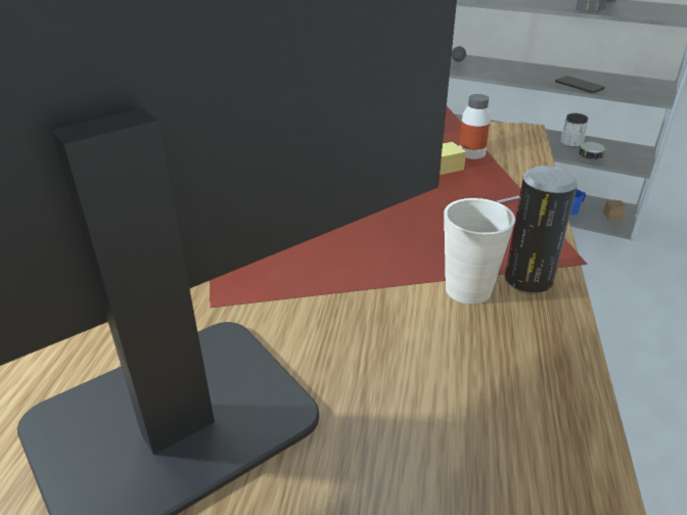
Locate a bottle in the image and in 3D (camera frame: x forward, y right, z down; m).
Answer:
(475, 127), at (0.920, 0.201, -0.198)

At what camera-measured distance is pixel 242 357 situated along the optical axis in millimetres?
577

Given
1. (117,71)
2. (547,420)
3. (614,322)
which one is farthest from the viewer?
(614,322)

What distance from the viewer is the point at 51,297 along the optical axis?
39.7 centimetres

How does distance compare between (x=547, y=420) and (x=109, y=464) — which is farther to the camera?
(x=547, y=420)

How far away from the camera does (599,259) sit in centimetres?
213.6

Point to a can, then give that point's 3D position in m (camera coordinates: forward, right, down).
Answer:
(540,228), at (0.618, 0.200, -0.030)

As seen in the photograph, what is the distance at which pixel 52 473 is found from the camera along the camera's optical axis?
0.471 m

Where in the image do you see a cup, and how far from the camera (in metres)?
(474,249), 0.606 metres

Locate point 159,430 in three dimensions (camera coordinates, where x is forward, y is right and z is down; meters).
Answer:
(0.477, -0.145, 0.137)

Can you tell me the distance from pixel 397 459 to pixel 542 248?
275 mm

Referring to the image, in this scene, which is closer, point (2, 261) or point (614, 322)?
point (2, 261)

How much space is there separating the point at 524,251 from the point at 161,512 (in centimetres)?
42.7

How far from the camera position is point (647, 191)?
211.1cm

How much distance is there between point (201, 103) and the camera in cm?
40.0

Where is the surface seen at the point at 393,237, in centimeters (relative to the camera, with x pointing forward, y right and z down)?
(76.5, 6.3, -2.5)

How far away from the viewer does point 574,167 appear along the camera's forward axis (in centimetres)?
272.5

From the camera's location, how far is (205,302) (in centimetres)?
66.0

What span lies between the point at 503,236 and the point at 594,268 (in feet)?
5.409

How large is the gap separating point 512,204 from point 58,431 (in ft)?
2.012
